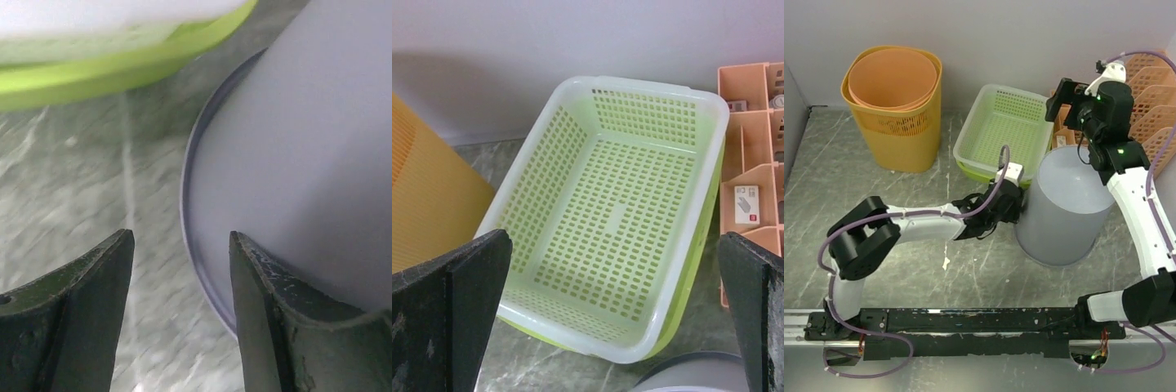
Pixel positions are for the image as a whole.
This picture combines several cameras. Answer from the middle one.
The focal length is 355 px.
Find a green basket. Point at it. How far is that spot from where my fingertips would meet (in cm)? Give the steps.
Where the fingertips would meet: at (613, 239), depth ≈ 14.9 cm
Green basket: at (642, 85), depth ≈ 49.9 cm
Ahead = object depth - fingertip depth = 49.9 - 14.9 = 35.0 cm
Right of the fingertips ≈ 2.7 cm
Down from the fingertips ≈ -17.2 cm
Distance = √(ahead² + right² + down²) = √(35.0² + 2.7² + (-17.2)²) = 39.1 cm
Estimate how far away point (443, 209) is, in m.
0.493
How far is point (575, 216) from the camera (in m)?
0.549
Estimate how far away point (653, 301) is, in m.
0.466
